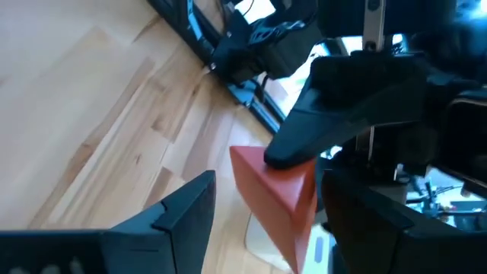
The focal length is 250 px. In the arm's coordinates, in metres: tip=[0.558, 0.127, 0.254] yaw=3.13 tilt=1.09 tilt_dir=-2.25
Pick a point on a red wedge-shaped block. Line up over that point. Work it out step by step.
Red wedge-shaped block: at (278, 191)
Spot straight below the gripper: (271, 179)
Gap right in the picture: about -0.018 m (measured parallel to the ground, though from here the point appears right of the landing spot)
Gap up in the picture: about -0.010 m
Picture right, in the arm's axes = (cos(yaw), sin(yaw)) = (cos(3.13), sin(3.13)) = (-1.000, 0.012)
Picture up, in the arm's axes = (-sin(yaw), cos(yaw)) = (-0.012, -1.000)
Move = gap right * picture right + gap up * picture up = -0.018 * (-1.000, 0.012) + (-0.010) * (-0.012, -1.000) = (0.018, 0.010) m
New position = tip + move = (0.558, 0.127) + (0.018, 0.010) = (0.576, 0.137) m
Distance to move = sqrt(0.018^2 + 0.010^2) = 0.021 m
Lined up before moving (within 0.02 m)? 0.021 >= 0.02, so no
